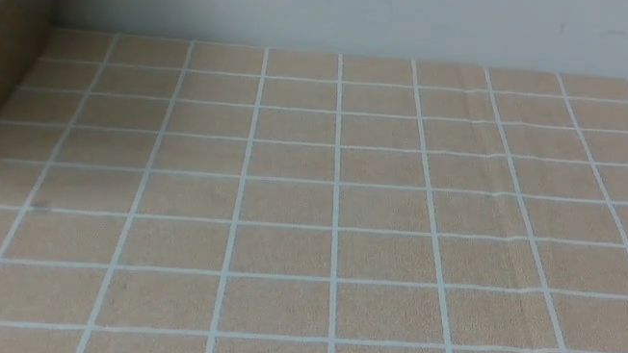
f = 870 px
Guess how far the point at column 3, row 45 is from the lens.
approximately 465 millimeters

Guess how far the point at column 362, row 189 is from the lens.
approximately 447 millimeters

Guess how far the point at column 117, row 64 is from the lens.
approximately 549 millimeters

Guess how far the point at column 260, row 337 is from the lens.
approximately 348 millimeters

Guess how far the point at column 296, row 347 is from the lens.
approximately 343 millimeters

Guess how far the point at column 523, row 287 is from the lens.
approximately 383 millimeters

